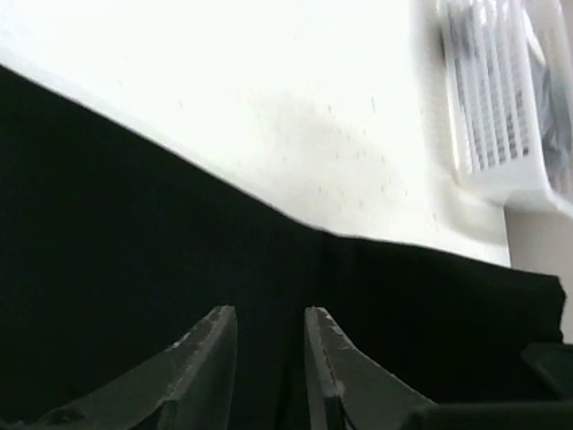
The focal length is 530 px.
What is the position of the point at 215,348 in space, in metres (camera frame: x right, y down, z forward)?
(-0.016, 0.029, 0.112)

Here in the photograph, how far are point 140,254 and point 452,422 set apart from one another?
26.7cm

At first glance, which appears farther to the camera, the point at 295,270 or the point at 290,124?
the point at 290,124

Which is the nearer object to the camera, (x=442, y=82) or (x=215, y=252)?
(x=215, y=252)

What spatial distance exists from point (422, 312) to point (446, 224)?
0.884 ft

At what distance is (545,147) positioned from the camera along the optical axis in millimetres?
762

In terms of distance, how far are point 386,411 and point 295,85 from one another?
375mm

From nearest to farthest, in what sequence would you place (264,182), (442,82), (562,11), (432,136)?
1. (264,182)
2. (432,136)
3. (442,82)
4. (562,11)

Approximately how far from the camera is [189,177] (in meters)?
0.32

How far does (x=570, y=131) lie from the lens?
2.482 ft

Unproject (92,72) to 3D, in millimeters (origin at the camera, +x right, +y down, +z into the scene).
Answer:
(-104, -76, 287)

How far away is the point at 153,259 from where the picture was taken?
0.29m

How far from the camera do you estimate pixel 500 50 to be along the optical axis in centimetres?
59.7

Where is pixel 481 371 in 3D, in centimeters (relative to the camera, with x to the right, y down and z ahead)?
(11.7, 9.4, 30.7)

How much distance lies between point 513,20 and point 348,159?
0.28m

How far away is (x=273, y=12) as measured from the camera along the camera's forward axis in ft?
1.38

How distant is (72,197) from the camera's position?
26.0 centimetres

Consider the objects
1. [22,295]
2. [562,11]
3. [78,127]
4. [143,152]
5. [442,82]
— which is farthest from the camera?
[562,11]

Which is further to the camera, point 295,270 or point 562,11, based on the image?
point 562,11

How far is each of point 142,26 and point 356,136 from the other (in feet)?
0.73

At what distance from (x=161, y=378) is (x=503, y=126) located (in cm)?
57.3

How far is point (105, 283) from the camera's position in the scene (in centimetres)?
26.3

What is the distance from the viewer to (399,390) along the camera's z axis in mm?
84
